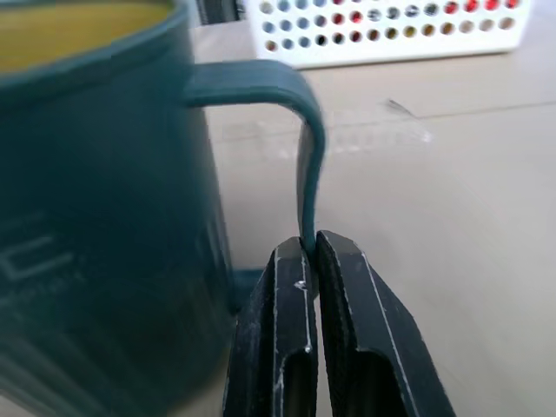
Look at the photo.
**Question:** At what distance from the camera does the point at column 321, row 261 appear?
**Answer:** 8.2 cm.

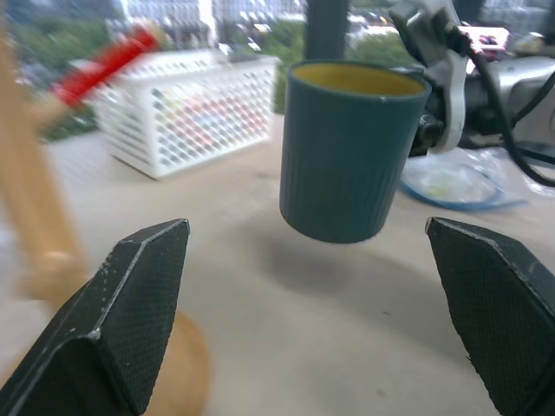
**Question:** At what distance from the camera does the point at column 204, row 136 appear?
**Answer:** 45.0 cm.

